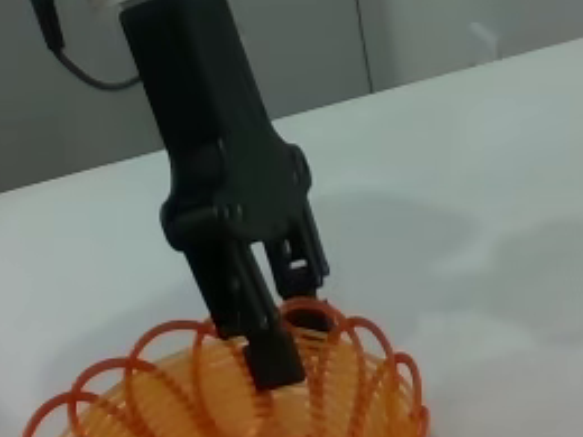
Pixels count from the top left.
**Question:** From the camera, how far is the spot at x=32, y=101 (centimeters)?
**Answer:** It's 218.1 centimeters away.

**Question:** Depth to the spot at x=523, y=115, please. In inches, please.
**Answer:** Roughly 30.2 inches.

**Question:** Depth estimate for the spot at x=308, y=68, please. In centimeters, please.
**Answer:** Estimated at 228.9 centimeters.

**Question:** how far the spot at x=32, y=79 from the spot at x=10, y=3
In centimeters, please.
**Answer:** The distance is about 13.1 centimeters.

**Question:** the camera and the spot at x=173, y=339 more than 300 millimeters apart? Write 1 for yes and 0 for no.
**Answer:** 1

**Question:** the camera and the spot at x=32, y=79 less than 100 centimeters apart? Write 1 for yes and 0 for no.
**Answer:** 0

